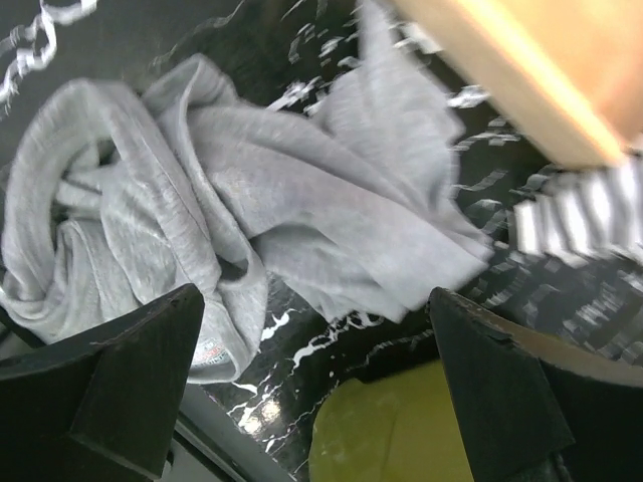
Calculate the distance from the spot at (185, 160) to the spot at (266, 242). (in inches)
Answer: 2.4in
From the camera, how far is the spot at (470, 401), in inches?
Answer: 4.4in
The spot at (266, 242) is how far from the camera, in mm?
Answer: 223mm
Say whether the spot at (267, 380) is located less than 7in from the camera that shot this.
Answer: No
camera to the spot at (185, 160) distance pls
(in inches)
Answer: 8.0in
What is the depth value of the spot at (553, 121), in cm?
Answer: 26.7cm
